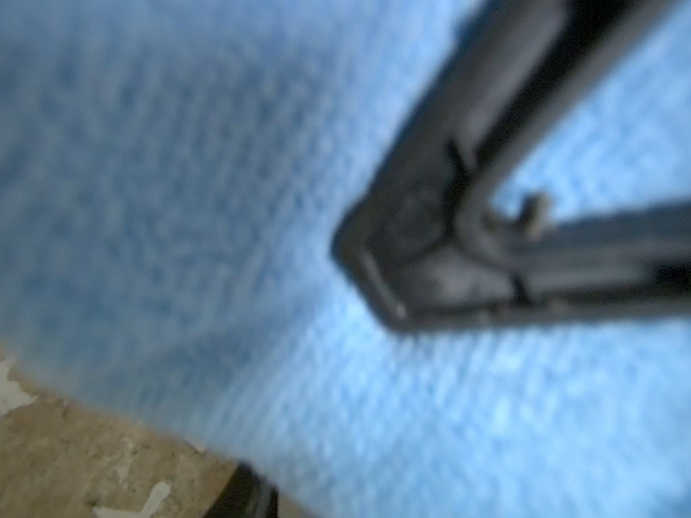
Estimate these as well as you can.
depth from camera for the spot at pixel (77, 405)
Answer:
9.2cm
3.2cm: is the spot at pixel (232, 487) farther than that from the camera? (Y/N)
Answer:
Y
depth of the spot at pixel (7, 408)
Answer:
8.9cm
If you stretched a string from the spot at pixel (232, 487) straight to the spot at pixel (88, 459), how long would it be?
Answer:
6.5cm
